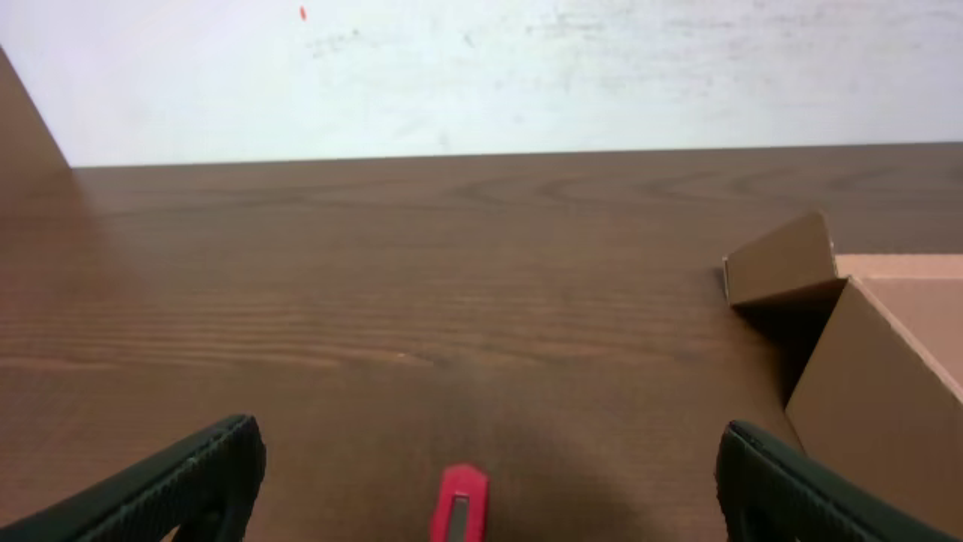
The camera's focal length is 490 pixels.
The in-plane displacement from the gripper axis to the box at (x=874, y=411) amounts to 174 mm right and 79 mm down.
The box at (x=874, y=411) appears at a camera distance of 216 mm.
